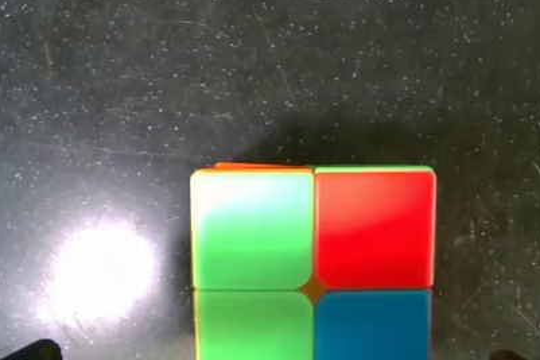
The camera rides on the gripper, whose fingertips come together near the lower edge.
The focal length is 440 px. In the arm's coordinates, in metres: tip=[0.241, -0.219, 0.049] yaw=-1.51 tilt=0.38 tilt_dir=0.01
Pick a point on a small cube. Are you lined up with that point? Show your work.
Small cube: pixel (313, 281)
Where the gripper would land: (275, 354)
Error right in the picture ≈ 0.008 m
Error up in the picture ≈ 0.018 m
Picture right, in the arm's axes = (cos(yaw), sin(yaw)) = (cos(-1.51), sin(-1.51)) = (0.061, -0.998)
Picture up, in the arm's axes = (-sin(yaw), cos(yaw)) = (0.998, 0.061)
Move = error right × picture right + error up × picture up = 0.008 × (0.061, -0.998) + 0.018 × (0.998, 0.061) = (0.018, -0.007) m
Goal = tip + move = (0.241, -0.219) + (0.018, -0.007) = (0.259, -0.226) m
Distance to move = √(0.018² + (-0.007)²) = 0.019 m
Lined up (within 0.02 m)? 0.019 < 0.02, so yes
